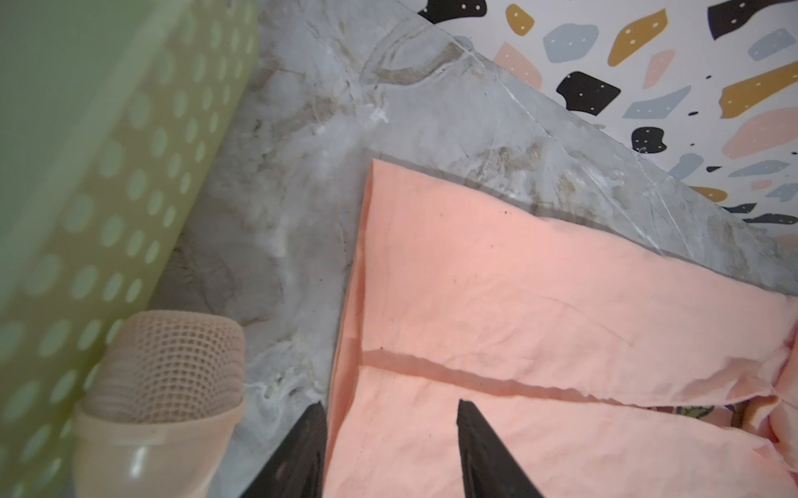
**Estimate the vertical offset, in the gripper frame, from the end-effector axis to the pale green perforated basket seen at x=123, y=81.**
9.3 cm up

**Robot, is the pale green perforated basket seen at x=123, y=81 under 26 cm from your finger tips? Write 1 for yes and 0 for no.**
1

